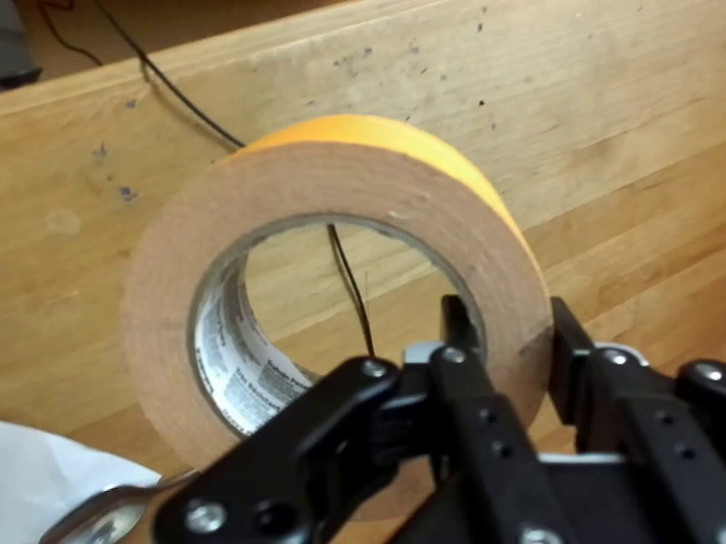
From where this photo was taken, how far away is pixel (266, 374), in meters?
0.187 m
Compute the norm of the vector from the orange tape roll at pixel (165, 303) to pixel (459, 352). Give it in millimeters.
75 mm
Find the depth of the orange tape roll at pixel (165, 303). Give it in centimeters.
14.4 cm
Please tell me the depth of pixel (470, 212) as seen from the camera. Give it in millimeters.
127 mm
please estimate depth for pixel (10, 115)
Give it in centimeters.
30.1 cm
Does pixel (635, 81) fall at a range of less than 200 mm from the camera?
no
